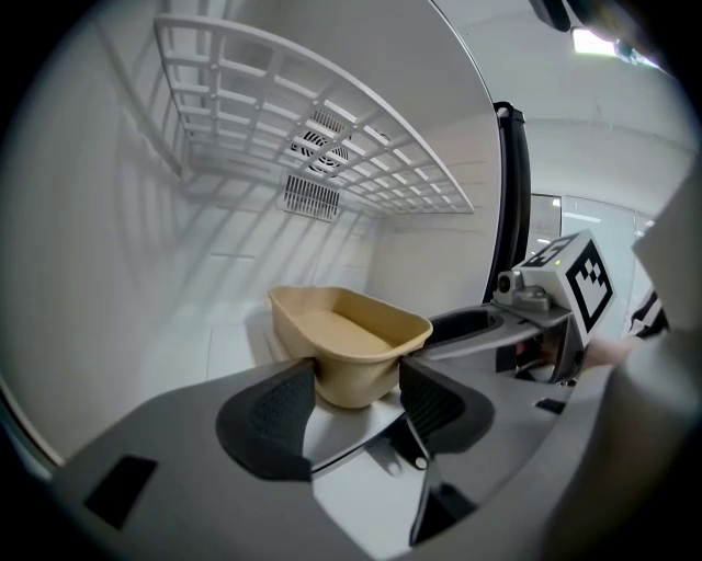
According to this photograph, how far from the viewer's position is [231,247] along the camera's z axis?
18.2 centimetres

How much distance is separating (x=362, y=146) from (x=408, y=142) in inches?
8.16

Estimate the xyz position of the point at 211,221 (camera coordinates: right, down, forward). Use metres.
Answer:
(-0.175, -0.072, 0.158)

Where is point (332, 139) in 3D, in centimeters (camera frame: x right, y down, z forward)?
(-1.9, -12.5, 12.0)

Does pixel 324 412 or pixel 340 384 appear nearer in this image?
pixel 340 384

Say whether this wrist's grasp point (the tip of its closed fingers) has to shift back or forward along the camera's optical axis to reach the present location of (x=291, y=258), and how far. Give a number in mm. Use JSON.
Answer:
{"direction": "forward", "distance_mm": 127}

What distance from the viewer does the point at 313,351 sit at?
0.09 meters

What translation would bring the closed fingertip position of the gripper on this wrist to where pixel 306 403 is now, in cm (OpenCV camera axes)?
(-3.5, 1.5, -3.3)

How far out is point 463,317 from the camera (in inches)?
6.34

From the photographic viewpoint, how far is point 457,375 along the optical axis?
5.8cm

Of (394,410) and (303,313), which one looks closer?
(394,410)

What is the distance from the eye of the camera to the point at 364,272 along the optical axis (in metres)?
0.34

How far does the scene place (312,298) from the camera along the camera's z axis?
7.01 inches

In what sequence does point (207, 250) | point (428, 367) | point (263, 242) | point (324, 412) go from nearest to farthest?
point (428, 367) < point (324, 412) < point (207, 250) < point (263, 242)

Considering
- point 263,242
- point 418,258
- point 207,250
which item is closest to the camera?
point 207,250

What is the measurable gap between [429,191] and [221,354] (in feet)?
1.16

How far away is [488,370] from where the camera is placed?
3.31 inches

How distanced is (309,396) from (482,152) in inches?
15.02

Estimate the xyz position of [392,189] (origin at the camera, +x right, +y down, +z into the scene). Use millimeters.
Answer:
(52, -126, 208)

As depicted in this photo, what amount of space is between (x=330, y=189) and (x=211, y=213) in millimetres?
178

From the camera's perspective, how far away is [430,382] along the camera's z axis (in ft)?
0.20

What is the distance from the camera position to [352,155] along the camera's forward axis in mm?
249

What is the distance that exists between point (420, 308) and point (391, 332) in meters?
0.16

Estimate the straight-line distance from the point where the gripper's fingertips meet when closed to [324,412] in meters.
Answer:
0.07

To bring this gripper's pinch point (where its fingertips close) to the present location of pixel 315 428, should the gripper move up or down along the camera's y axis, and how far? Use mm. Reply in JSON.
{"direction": "down", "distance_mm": 53}

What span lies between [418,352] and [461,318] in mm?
97

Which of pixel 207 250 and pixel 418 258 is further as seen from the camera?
pixel 418 258
